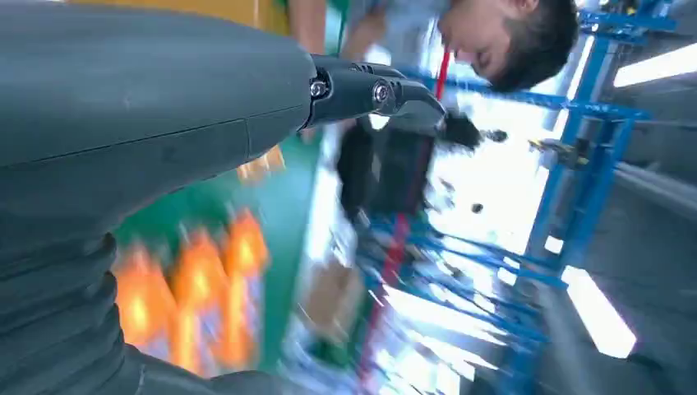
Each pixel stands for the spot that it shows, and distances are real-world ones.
point (128, 311) → point (301, 138) length:
474 mm
camera depth of point (128, 311):
366 mm
point (301, 138) observed depth:
751 mm
